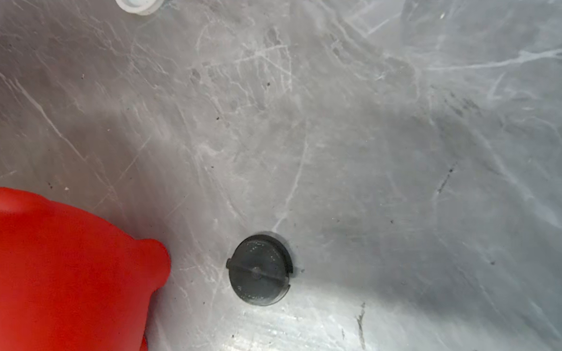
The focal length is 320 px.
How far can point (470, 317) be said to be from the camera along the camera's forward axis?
14.4cm

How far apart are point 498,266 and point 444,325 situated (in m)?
0.036

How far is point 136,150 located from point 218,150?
0.056 metres

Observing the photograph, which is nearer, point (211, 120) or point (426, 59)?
point (426, 59)

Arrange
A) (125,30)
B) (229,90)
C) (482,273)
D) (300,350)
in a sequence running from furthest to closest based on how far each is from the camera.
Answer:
(125,30) > (229,90) > (300,350) > (482,273)

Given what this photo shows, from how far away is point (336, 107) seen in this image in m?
0.172

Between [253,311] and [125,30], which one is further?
[125,30]

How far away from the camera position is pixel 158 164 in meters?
0.202

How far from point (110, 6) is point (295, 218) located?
0.586ft

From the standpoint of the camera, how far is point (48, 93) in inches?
9.14

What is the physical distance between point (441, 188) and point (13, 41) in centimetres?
30.0

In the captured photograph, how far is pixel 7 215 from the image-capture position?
139mm

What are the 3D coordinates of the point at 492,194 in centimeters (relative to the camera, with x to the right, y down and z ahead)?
(9.9, 0.9, 14.6)

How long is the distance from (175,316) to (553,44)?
0.234 m

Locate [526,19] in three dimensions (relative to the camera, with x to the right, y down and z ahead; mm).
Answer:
(116, -68, 149)

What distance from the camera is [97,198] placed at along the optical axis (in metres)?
0.213

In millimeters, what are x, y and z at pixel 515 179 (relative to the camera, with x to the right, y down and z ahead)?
(109, 2, 144)

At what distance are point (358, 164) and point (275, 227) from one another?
0.179 feet

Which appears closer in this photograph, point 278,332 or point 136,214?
point 278,332

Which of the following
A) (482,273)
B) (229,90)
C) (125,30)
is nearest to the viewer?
(482,273)

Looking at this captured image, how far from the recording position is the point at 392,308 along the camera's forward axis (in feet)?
0.506

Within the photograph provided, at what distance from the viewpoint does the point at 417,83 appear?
16.1cm

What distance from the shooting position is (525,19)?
150 millimetres
